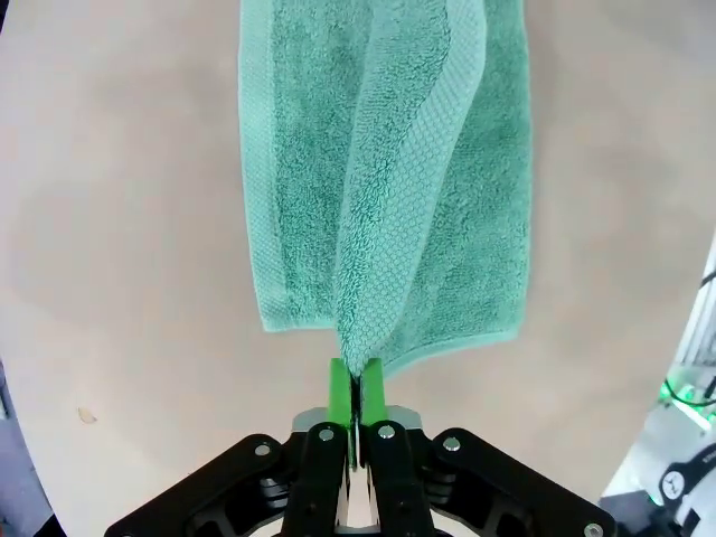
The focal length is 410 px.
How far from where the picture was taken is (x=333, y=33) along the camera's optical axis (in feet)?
0.647

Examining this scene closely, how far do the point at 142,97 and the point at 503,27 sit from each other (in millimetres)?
221

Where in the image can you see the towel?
(380,168)

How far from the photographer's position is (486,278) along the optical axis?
0.767ft

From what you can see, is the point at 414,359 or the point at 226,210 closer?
the point at 226,210

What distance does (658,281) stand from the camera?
25.2cm

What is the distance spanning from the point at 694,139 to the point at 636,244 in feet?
0.335

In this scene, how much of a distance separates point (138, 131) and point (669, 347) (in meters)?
0.432

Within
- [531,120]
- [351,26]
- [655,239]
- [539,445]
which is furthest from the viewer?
[539,445]

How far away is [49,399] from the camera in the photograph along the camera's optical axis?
0.273 meters

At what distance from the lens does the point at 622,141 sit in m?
0.221

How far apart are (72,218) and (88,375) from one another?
0.408 ft

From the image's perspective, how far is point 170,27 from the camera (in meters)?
0.196

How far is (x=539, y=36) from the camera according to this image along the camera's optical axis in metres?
0.202

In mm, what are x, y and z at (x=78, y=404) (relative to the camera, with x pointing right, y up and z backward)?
(-235, -109, -273)

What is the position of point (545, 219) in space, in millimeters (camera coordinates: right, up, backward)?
(119, 35, -236)

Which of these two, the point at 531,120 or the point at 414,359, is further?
the point at 414,359

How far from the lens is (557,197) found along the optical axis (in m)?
0.233
